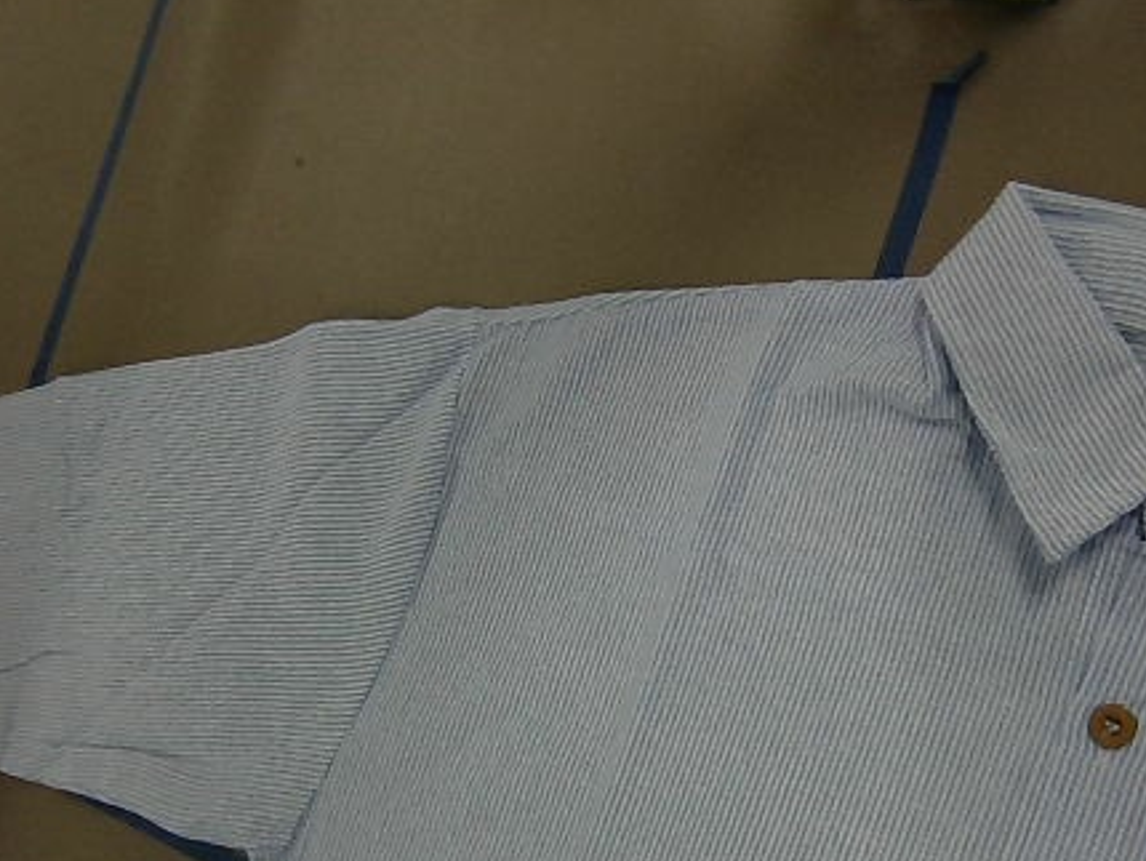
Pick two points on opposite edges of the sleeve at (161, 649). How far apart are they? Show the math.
Physical size ≈ 19.9 cm
Endpoints: (161, 363), (161, 825)
Size in pixels = 825 - 363 = 462 px
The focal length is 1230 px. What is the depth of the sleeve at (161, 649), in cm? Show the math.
Distance from the camera = focal length * physical size / size in pixels = 1230 * 19.9 / 462 = 53.0 cm
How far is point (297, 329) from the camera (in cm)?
50.8
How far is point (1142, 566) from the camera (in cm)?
35.8
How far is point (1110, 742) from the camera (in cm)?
34.9
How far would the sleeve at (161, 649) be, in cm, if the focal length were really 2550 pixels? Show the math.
Distance from the camera = focal length * physical size / size in pixels = 2550 * 19.9 / 462 = 109.8 cm
